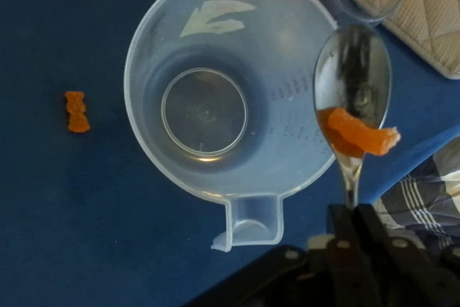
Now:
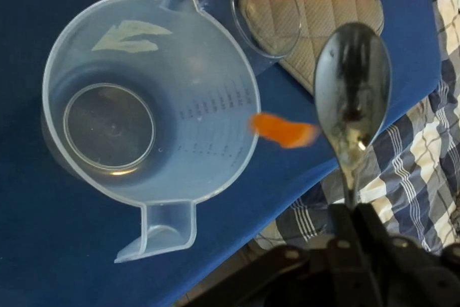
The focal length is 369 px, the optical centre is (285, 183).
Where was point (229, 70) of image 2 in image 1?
[319, 43]
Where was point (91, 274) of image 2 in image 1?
[192, 256]
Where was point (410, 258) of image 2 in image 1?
on the gripper
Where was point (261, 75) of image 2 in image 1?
hidden
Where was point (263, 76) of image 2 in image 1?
hidden
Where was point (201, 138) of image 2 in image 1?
[293, 119]
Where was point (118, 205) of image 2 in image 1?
hidden
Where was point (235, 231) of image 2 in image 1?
hidden
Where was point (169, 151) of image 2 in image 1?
[261, 134]
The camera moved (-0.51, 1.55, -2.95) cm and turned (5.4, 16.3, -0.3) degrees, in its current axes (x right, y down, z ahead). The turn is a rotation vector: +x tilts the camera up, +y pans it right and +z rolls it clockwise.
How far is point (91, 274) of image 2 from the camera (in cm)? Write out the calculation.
Match in image 1: (192, 256)
Lens distortion: small
With the camera's turn undone = (192, 256) rotated by (-5.4, -16.3, 0.3) degrees = (63, 304)
Parallax in y = 304 - 274 = 30 px
Pixels from centre = 304 - 183 = 121 px
Depth = (focal length * move down - pixels from centre * move ahead) / parallax = (369 * 1.55 - 121 * (-2.95)) / 30 = (571.95 - (-356.95)) / 30 = 928.9 / 30 = 31.0 cm
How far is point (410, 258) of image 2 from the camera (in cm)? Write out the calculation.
Match in image 1: it moves with the camera, so can't triangulate
Estimated depth ≈ 11.8 cm
